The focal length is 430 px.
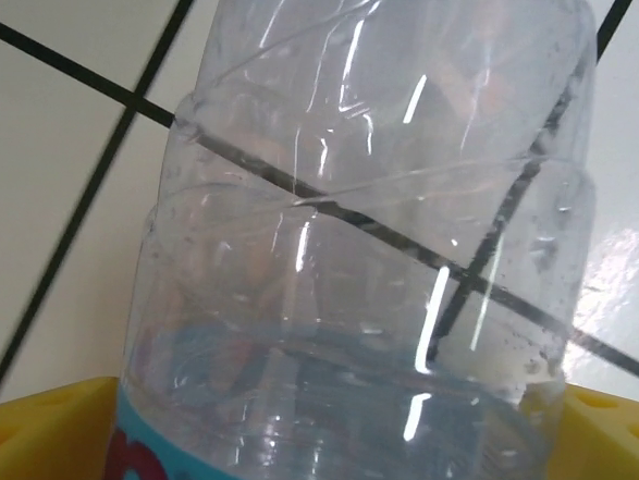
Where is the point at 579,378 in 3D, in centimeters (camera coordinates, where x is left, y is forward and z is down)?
(-6.9, 11.4, 3.7)

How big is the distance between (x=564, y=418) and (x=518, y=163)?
0.201ft

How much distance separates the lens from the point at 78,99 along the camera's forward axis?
0.112m

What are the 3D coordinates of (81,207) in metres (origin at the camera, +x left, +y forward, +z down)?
(0.063, 0.113, -0.009)

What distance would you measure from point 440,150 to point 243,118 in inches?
2.00

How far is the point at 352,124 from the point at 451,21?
37mm

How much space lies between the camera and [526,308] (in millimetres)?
111

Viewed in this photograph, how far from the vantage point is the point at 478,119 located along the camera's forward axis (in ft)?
0.361

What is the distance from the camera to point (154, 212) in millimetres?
113

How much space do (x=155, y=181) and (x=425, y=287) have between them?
7.5cm

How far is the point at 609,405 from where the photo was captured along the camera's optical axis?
0.253 ft

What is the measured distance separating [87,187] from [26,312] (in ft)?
0.124

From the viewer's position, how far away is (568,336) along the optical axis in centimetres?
11.3

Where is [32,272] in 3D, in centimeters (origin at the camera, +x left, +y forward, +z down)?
(7.7, 11.4, 0.9)

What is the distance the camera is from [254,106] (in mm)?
110

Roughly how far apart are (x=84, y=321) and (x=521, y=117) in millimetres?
127

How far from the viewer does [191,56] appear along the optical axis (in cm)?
11.1

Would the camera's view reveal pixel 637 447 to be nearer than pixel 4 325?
Yes

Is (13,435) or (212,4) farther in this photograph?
(212,4)

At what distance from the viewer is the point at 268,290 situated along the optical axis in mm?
106

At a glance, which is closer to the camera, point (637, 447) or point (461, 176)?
point (637, 447)
